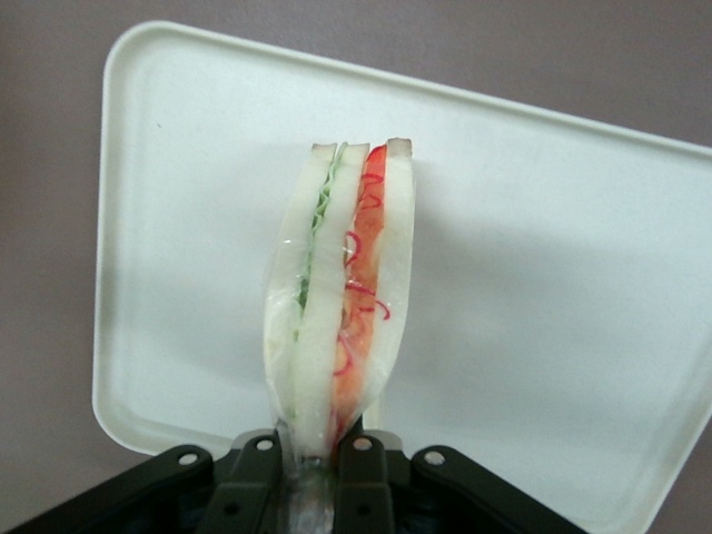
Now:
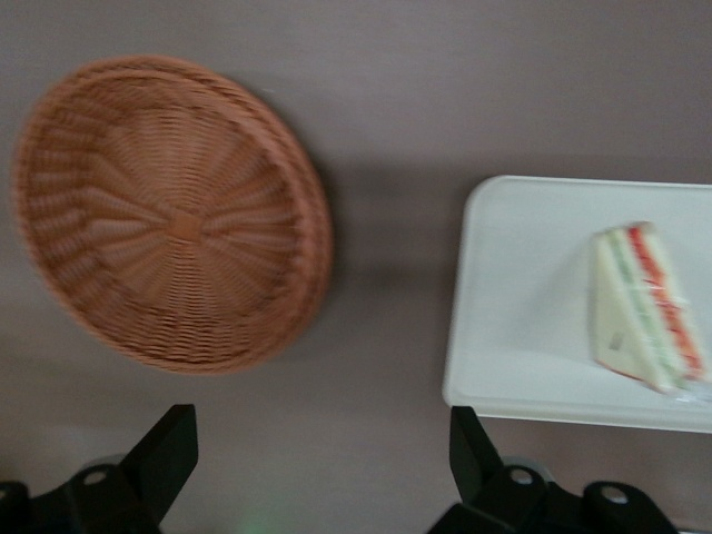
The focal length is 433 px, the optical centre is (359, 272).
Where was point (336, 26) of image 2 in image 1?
out of view
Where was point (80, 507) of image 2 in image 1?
on the gripper
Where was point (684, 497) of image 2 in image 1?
out of view
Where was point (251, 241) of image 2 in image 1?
out of view
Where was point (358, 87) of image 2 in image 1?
out of view
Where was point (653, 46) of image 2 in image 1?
out of view
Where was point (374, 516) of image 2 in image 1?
out of view
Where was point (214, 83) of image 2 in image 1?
out of view
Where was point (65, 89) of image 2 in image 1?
out of view
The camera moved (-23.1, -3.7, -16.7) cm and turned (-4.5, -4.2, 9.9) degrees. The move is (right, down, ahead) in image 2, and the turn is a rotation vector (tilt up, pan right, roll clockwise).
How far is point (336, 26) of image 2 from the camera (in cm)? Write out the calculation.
Same point in image 1: out of view, so can't triangulate
Depth ~ 35.9 cm
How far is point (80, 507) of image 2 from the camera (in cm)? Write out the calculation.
Same point in image 1: it moves with the camera, so can't triangulate
Depth ~ 9.3 cm
